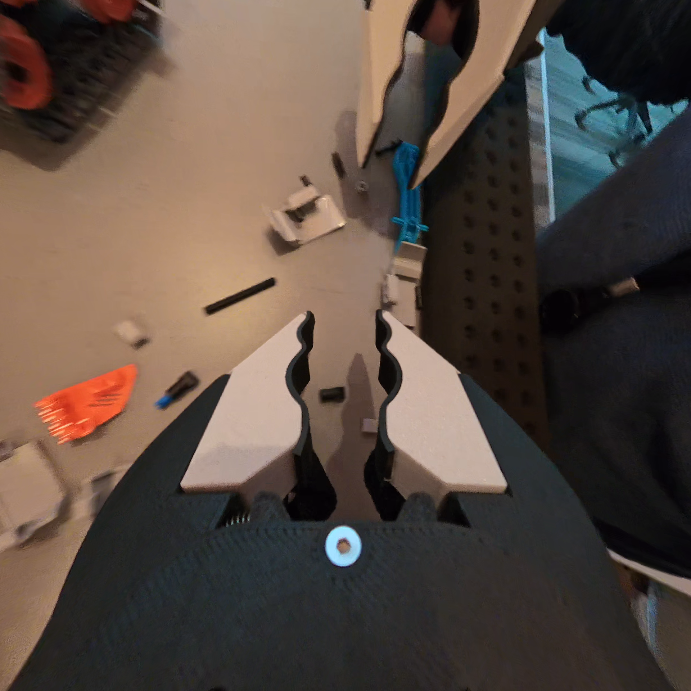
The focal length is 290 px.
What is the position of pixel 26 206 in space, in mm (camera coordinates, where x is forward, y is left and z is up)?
(157, 173, 75)

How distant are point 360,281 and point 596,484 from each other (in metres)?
0.21

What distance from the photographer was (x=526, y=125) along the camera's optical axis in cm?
25.3

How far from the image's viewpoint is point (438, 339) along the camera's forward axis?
0.20 metres

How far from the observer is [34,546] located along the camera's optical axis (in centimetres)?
13.7

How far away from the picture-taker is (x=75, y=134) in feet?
0.56

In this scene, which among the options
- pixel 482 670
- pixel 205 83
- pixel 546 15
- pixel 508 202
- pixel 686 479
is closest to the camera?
pixel 482 670

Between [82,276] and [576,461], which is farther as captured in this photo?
[576,461]

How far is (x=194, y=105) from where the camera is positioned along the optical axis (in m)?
0.19

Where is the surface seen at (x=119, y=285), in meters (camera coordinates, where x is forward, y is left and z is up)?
(0.164, 0.128, 0.034)

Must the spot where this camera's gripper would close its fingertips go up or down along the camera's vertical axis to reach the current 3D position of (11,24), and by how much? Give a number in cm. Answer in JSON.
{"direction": "up", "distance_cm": 13.6}

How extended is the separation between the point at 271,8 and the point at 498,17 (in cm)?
18.8

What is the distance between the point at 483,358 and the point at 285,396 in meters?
0.17

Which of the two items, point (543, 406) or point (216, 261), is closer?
point (216, 261)

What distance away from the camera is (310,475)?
0.17 meters

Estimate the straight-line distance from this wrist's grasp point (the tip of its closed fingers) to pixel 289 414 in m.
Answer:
0.08

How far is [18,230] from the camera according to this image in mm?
155

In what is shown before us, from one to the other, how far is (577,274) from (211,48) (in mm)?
300

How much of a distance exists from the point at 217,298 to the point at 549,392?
0.798ft

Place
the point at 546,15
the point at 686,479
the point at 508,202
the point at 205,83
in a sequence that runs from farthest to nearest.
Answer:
the point at 508,202 → the point at 205,83 → the point at 686,479 → the point at 546,15

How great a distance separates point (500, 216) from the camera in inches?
8.98

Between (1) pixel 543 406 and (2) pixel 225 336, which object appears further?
(1) pixel 543 406

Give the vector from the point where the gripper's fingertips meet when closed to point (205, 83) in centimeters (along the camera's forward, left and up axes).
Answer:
(4.6, 9.6, 16.3)

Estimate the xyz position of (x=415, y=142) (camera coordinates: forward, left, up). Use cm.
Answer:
(24.2, -5.8, 16.9)

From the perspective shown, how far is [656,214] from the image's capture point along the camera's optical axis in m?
0.17

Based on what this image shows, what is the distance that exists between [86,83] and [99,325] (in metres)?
0.15

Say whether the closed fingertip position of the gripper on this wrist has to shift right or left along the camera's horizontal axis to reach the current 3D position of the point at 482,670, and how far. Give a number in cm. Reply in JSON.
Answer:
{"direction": "right", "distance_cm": 1.7}
